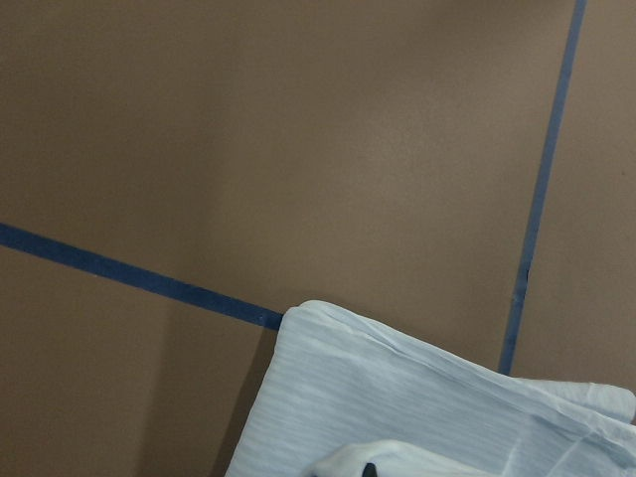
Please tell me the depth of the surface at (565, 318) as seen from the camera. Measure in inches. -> 12.7
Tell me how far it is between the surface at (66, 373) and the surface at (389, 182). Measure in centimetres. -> 20.5
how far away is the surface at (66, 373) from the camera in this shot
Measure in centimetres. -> 22.3
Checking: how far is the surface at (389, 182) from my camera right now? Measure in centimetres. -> 28.9
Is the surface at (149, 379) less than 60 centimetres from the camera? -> Yes.
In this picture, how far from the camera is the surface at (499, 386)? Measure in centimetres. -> 28.5
